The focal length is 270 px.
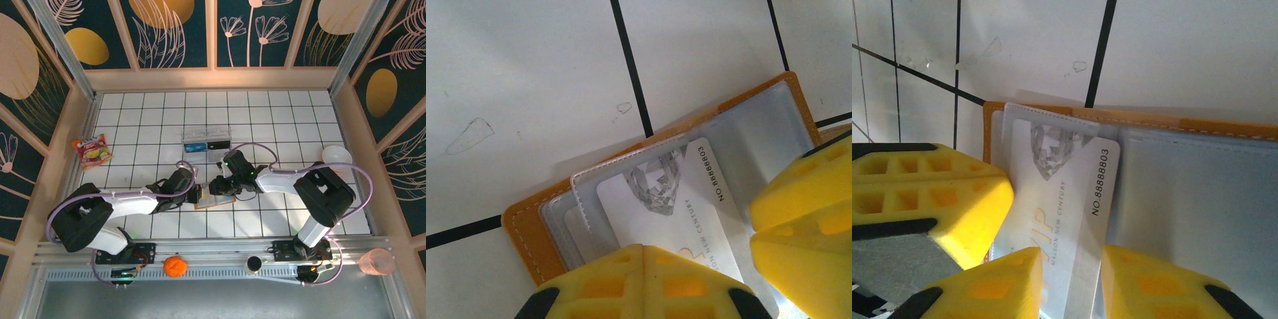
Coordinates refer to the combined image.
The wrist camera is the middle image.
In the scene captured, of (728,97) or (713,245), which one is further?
(728,97)

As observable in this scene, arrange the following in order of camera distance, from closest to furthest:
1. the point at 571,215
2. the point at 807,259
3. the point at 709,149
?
1. the point at 807,259
2. the point at 571,215
3. the point at 709,149

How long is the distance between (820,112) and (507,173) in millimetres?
177

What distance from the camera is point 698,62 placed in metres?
0.131

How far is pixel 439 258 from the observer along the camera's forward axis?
0.081 meters

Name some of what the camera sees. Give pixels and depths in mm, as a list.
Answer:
- pale grey credit card (678, 202): 105 mm

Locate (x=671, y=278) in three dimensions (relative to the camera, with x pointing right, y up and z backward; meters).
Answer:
(0.009, -0.032, -0.071)

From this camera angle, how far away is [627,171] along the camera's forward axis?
100 millimetres

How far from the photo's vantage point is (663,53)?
0.123 meters

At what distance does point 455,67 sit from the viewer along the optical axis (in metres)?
0.088

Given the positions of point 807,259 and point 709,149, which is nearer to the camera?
point 807,259

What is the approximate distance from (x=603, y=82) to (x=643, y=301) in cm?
8.1

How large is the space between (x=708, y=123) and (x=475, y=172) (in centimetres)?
9.5

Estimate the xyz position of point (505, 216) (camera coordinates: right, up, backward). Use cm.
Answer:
(-4.4, -1.9, -8.8)

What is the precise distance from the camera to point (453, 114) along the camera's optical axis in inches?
3.40

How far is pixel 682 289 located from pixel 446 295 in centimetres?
7.1

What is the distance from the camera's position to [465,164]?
0.283ft

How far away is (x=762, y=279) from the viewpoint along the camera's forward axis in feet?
0.393
